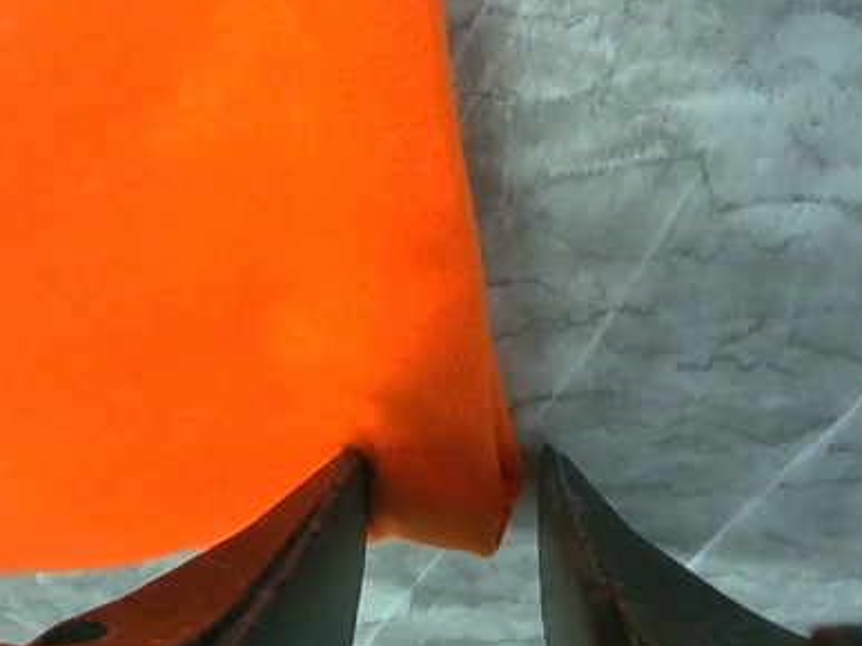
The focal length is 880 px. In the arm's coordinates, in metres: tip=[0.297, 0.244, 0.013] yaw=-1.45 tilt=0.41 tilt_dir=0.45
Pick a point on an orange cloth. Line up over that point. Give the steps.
Orange cloth: at (114, 239)
Where the gripper would land: (450, 476)
Gap right in the picture ≈ -0.047 m
Gap up in the picture ≈ 0.044 m
Picture right, in the arm's axes = (cos(yaw), sin(yaw)) = (cos(-1.45), sin(-1.45)) = (0.121, -0.993)
Picture up, in the arm's axes = (-sin(yaw), cos(yaw)) = (0.993, 0.121)
Move = gap right × picture right + gap up × picture up = -0.047 × (0.121, -0.993) + 0.044 × (0.993, 0.121) = (0.038, 0.052) m
Goal = tip + move = (0.297, 0.244) + (0.038, 0.052) = (0.335, 0.296) m
Distance to move = √(0.038² + 0.052²) = 0.064 m
Lined up to begin with (within 0.02 m)? 0.064 ≥ 0.02, so no
